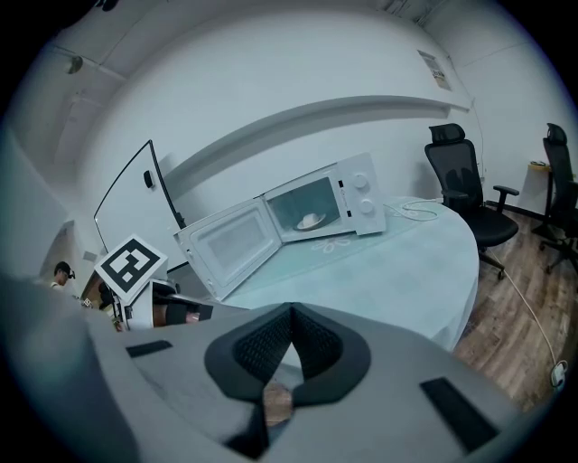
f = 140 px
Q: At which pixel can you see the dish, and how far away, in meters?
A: (x=311, y=221), 0.560 metres
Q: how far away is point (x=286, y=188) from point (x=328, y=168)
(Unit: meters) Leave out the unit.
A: 0.170
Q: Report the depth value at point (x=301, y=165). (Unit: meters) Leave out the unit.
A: 0.918
